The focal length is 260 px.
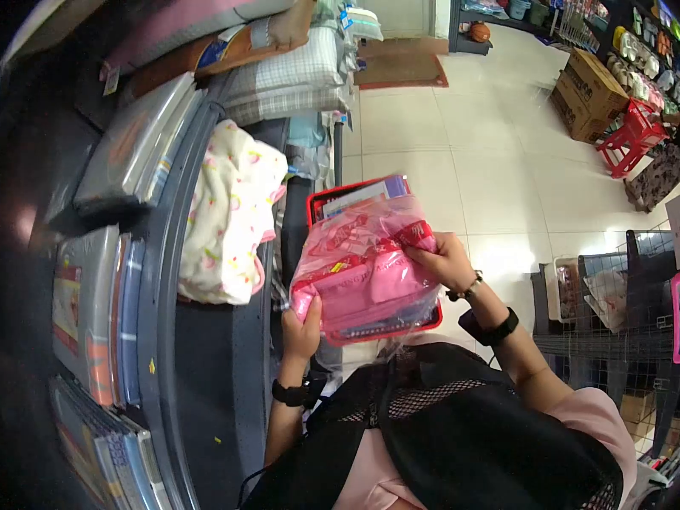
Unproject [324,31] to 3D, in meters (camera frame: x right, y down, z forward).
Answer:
(-0.059, -0.715, 0.609)

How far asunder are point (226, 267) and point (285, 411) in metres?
0.32

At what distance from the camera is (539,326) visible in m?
1.03

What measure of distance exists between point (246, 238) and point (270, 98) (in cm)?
44.1

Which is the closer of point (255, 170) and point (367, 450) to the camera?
point (367, 450)

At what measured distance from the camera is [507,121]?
1393mm

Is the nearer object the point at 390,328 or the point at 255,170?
the point at 255,170

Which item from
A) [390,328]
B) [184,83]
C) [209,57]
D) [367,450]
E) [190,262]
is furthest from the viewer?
[390,328]

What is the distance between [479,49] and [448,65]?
0.43 metres

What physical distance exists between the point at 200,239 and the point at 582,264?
1.31 metres

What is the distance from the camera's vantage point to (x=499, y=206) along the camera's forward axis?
4.294ft

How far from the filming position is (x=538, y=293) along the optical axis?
1.08 metres

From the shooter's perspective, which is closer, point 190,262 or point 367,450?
point 367,450

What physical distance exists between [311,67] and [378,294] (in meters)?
0.61

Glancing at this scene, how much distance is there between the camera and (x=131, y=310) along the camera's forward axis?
0.923ft

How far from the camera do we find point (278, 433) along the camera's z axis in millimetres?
333

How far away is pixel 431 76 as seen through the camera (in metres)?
1.60

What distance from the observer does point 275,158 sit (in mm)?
626

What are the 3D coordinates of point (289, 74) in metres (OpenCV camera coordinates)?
(-0.142, -0.490, 0.580)

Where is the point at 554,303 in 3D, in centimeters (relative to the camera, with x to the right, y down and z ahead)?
(99.7, 23.2, 90.1)

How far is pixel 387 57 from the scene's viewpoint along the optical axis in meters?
1.66

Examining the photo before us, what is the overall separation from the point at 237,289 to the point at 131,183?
1.085 feet

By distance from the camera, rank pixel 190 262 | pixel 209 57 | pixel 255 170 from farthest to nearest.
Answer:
pixel 255 170 → pixel 190 262 → pixel 209 57
